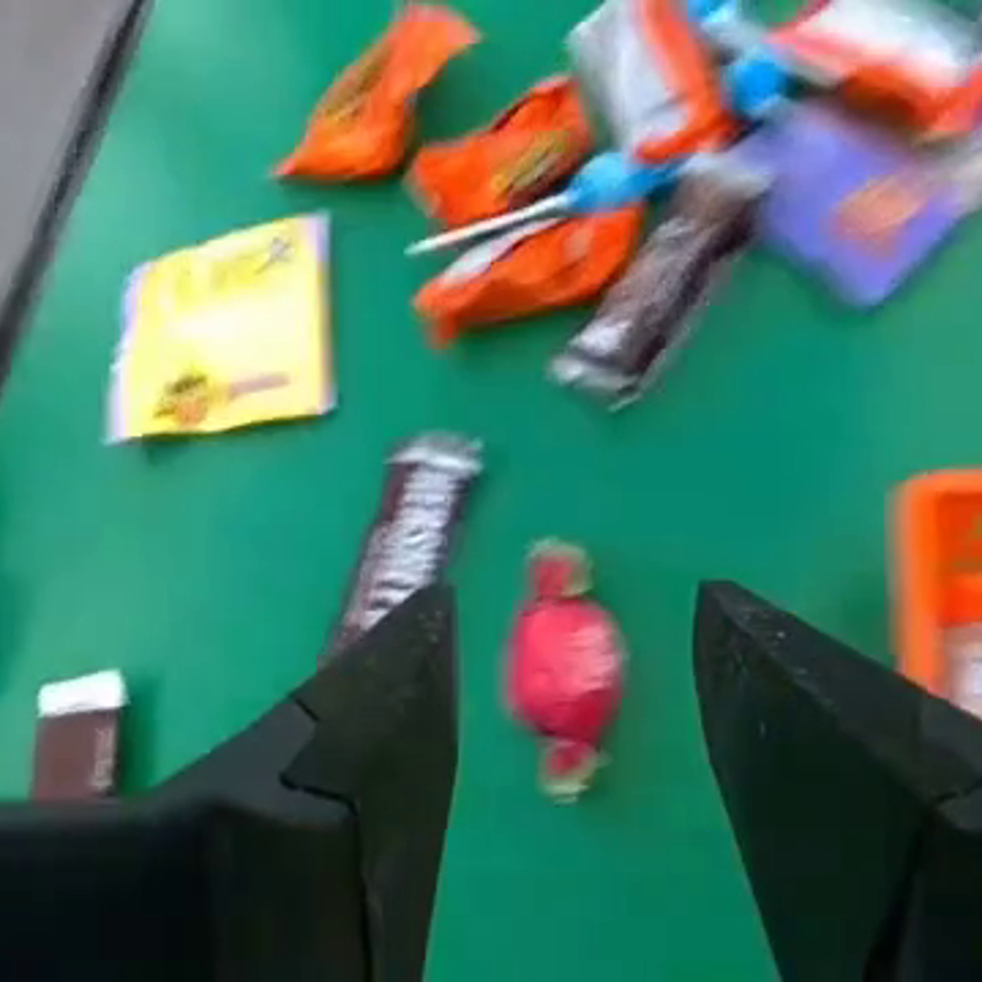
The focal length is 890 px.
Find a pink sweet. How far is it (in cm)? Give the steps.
Position in the image: (563, 672)
Endpoints: (564, 544), (564, 800)
Apparent size = 800 - 544 = 256 px
Actual size ≈ 7.0 cm
Distance = focal length · actual size / apparent size = 890 · 7.0 / 256 = 24.3 cm
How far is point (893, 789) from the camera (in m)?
0.062
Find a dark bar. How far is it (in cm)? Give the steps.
Position in the image: (410, 533)
Endpoints: (369, 533), (449, 558)
Apparent size = √((449 - 369)² + (558 - 533)²) = 84 px
Actual size ≈ 2.6 cm
Distance = focal length · actual size / apparent size = 890 · 2.6 / 84 = 27.5 cm
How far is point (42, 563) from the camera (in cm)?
30.4
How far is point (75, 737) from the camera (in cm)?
26.4
